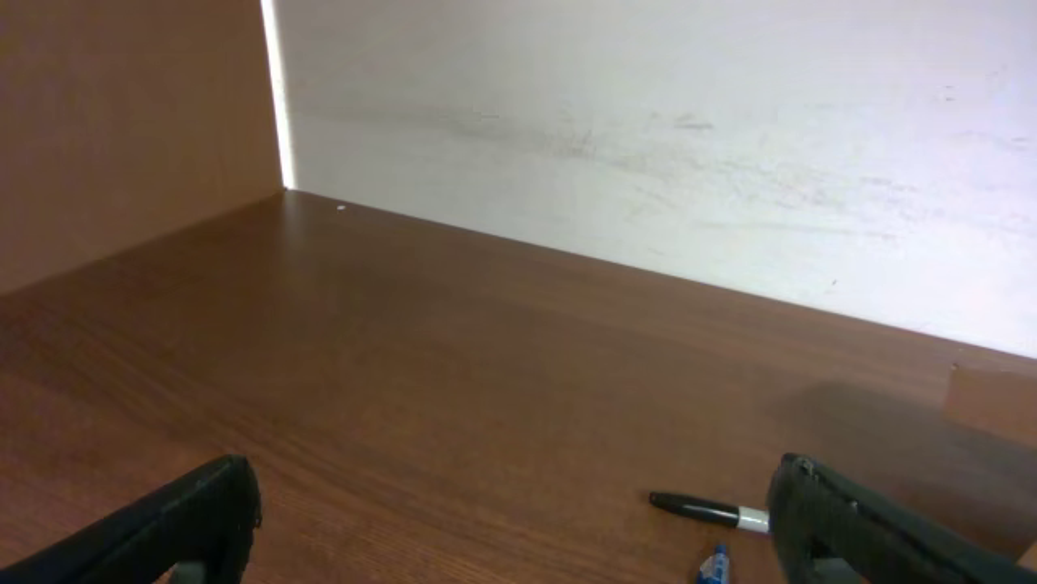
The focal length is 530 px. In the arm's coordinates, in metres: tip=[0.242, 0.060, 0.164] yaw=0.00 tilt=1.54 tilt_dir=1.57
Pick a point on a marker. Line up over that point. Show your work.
Marker: at (708, 511)
Going straight down, the gripper lands: below the image
Offset right in the image ≈ 0.132 m
Offset up in the image ≈ 0.145 m
Image right, in the arm's axes = (cos(yaw), sin(yaw)) = (cos(0.00), sin(0.00)) = (1.000, 0.000)
Image up, in the arm's axes = (-sin(yaw), cos(yaw)) = (0.000, 1.000)
Move = offset right × image right + offset up × image up = 0.132 × (1.000, 0.000) + 0.145 × (0.000, 1.000) = (0.132, 0.145) m
New position = tip + move = (0.242, 0.060) + (0.132, 0.145) = (0.374, 0.205) m
Distance to move = √(0.132² + 0.145²) = 0.196 m
Already lined up (within 0.02 m)? 0.196 ≥ 0.02, so no
